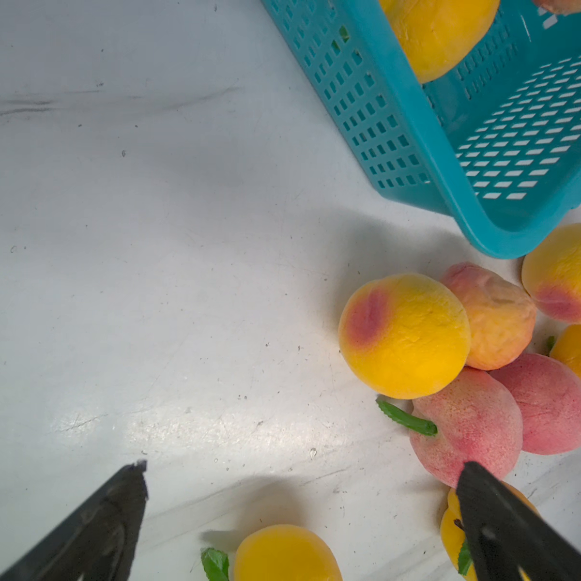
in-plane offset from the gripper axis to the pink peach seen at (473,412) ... Right by 119mm, down by 76mm
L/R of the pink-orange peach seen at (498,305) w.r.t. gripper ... Right
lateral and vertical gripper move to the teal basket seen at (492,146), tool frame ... Right by 138mm, up by 70mm
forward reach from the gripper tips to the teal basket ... 182mm
